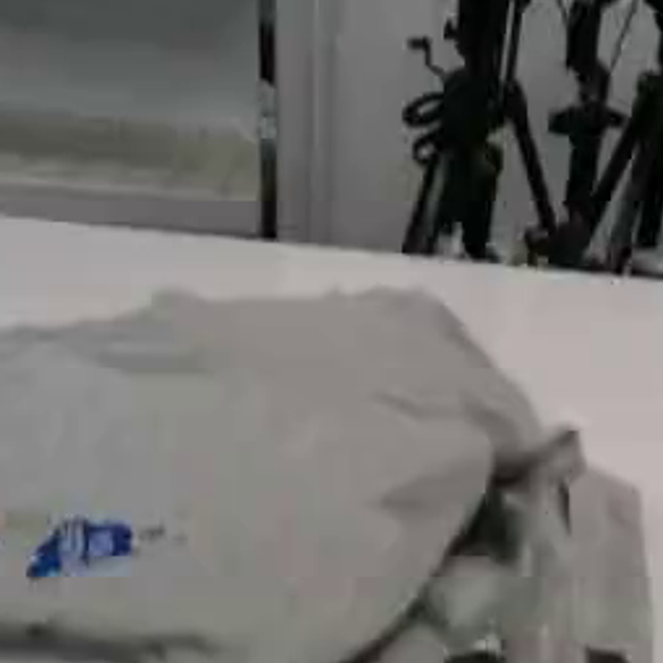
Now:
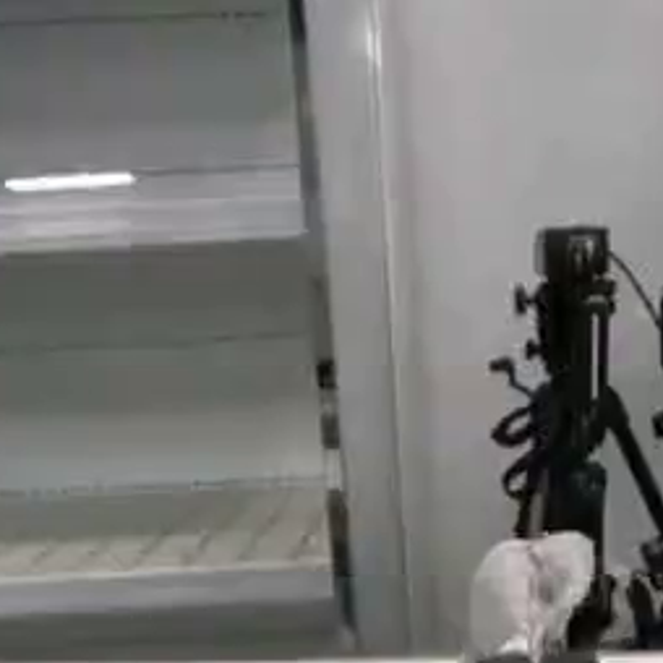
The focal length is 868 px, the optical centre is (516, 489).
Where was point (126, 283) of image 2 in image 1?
out of view
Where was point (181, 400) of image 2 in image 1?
[99, 31]
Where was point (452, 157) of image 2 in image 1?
out of view
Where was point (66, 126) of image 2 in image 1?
out of view
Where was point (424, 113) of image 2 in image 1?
out of view
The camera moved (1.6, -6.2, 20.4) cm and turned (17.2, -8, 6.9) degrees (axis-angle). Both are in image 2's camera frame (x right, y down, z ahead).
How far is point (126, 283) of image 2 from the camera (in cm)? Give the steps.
Same point in image 1: out of view, so can't triangulate
Estimated depth ≈ 120.2 cm
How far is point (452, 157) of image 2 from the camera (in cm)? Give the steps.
Same point in image 1: out of view, so can't triangulate
Estimated depth ≈ 134.3 cm
